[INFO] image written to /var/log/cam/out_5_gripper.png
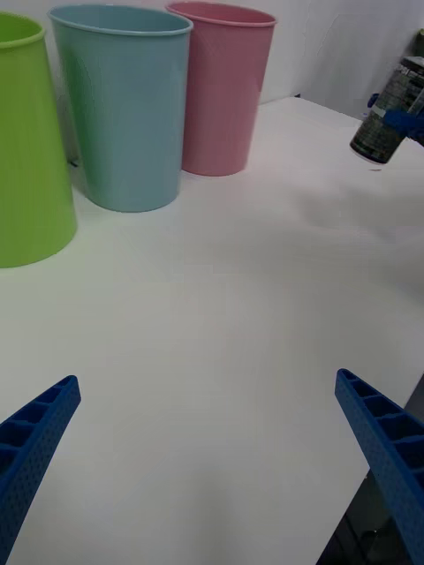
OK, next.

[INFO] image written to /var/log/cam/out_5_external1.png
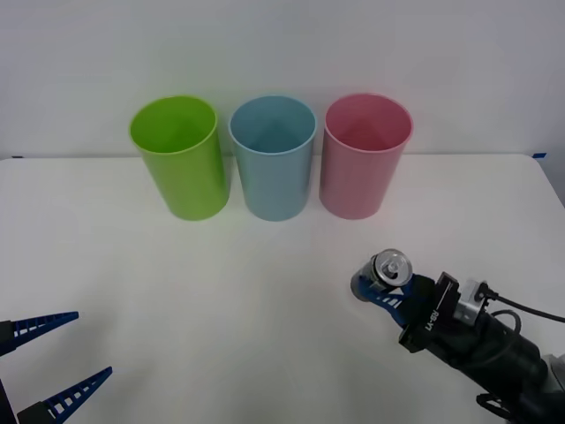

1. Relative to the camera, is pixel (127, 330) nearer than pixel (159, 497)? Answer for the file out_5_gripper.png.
No.
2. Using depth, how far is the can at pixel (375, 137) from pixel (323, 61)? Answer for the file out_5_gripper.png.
Approx. 73.0 cm.
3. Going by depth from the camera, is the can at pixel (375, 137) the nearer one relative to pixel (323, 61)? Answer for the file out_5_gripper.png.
Yes.
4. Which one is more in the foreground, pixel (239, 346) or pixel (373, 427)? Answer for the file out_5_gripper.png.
Pixel (373, 427).
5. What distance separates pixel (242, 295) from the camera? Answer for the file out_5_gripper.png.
Approx. 40.9 cm.
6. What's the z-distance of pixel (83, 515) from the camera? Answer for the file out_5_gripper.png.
Approx. 24.5 cm.
